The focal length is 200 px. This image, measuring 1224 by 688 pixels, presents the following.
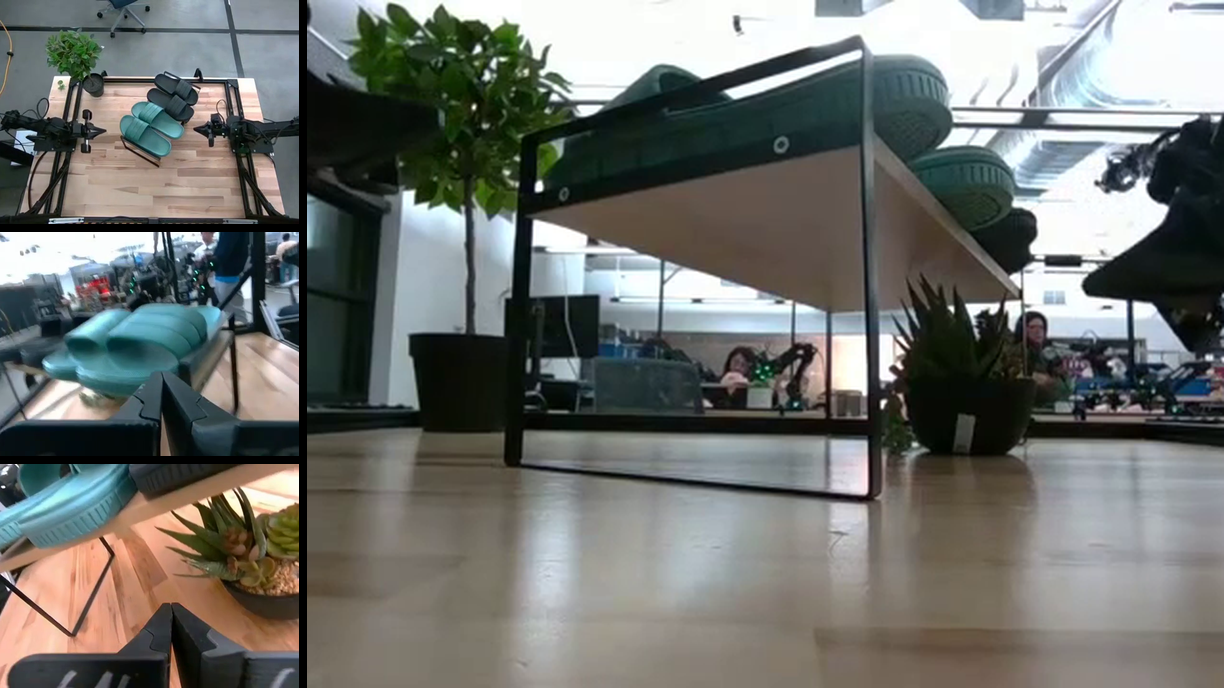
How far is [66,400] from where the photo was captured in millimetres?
510

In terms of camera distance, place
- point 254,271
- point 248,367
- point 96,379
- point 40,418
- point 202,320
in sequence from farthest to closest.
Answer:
point 254,271 > point 248,367 > point 40,418 > point 202,320 > point 96,379

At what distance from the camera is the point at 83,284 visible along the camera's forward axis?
4.67 metres

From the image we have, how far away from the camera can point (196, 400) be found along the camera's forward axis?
0.234 feet

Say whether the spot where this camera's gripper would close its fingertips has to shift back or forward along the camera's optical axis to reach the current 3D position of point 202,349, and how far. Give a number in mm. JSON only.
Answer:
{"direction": "forward", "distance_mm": 98}

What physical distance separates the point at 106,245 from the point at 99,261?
0.37 metres

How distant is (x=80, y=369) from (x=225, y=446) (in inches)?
6.90

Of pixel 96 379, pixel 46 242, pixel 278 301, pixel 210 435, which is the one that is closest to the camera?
pixel 210 435

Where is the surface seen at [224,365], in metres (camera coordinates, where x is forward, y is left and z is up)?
(0.539, -0.201, -0.057)

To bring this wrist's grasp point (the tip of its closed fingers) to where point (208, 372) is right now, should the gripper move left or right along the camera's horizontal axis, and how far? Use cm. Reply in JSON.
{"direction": "right", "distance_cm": 5.6}

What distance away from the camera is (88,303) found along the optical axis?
4.77 meters

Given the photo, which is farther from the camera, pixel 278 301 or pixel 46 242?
pixel 46 242

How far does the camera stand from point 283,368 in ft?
1.56

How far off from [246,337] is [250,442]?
2.449ft

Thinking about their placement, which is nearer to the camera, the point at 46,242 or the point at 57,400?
the point at 57,400

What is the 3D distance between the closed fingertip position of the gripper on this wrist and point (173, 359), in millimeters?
87

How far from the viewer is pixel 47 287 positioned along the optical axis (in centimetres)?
466.0

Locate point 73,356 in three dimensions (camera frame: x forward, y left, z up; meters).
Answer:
(0.273, 0.104, -0.017)

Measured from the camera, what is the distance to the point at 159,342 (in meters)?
0.19

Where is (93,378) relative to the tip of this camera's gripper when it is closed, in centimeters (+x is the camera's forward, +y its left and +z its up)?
(6.9, 5.8, -1.1)

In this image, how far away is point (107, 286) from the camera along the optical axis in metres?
4.61

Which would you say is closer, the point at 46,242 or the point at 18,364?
the point at 18,364

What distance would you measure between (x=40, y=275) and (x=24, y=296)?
23.84 inches

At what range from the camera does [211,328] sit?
257mm

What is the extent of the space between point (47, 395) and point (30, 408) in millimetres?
60

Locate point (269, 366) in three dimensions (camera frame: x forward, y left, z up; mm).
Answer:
(491, -292, -55)

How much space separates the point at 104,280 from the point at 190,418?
15.998 ft
